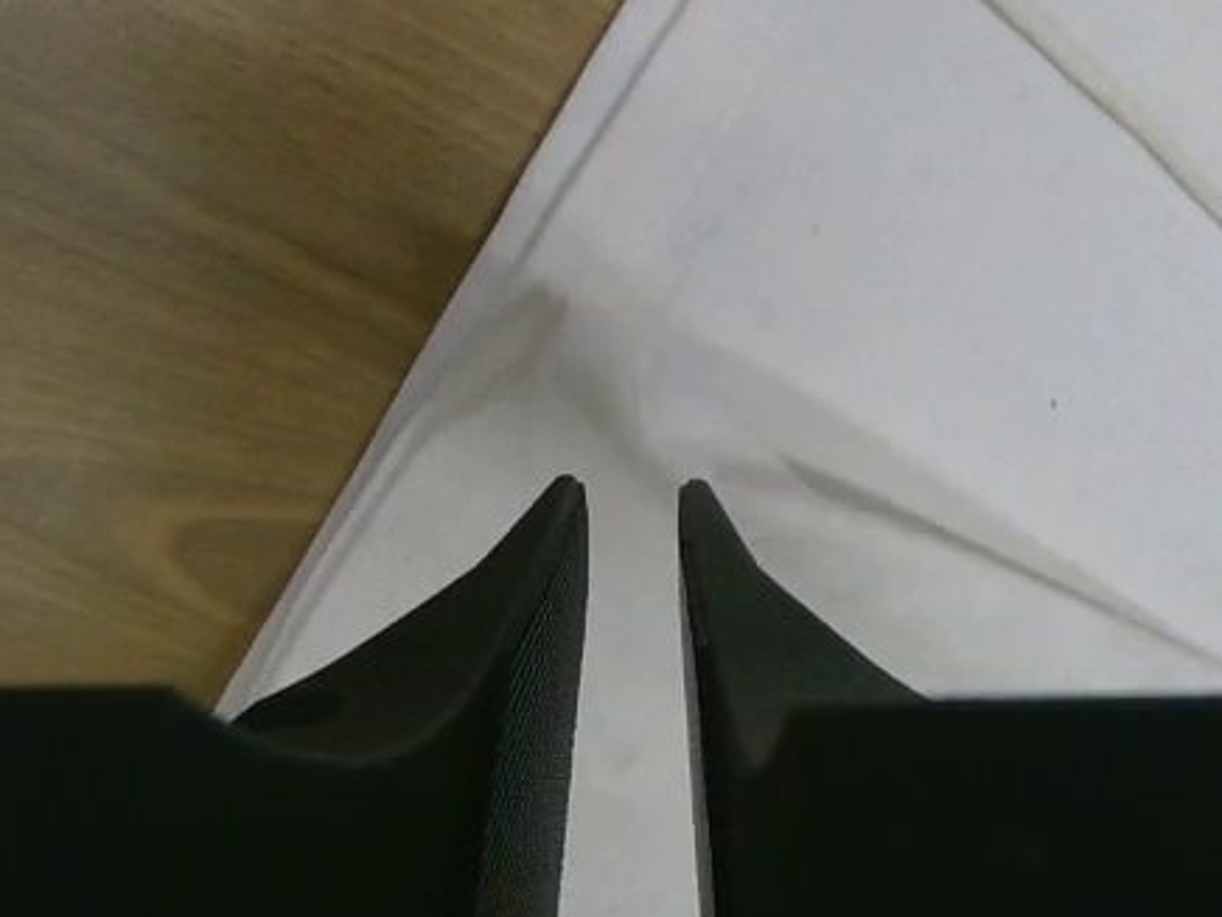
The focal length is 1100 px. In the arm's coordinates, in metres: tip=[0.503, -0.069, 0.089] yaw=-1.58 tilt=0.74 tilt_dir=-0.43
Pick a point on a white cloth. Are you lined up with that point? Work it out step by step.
White cloth: at (976, 248)
Spot straight below the gripper: (522, 396)
Offset right in the picture ≈ 0.098 m
Offset up in the picture ≈ 0.025 m
Picture right, in the arm's axes = (cos(yaw), sin(yaw)) = (cos(-1.58), sin(-1.58)) = (-0.009, -1.000)
Picture up, in the arm's axes = (-sin(yaw), cos(yaw)) = (1.000, -0.009)
Move = offset right × picture right + offset up × picture up = 0.098 × (-0.009, -1.000) + 0.025 × (1.000, -0.009) = (0.024, -0.098) m
New position = tip + move = (0.503, -0.069) + (0.024, -0.098) = (0.527, -0.167) m
Length of the move = √(0.024² + (-0.098)²) = 0.101 m
Lined up (within 0.02 m)? 0.101 ≥ 0.02, so no
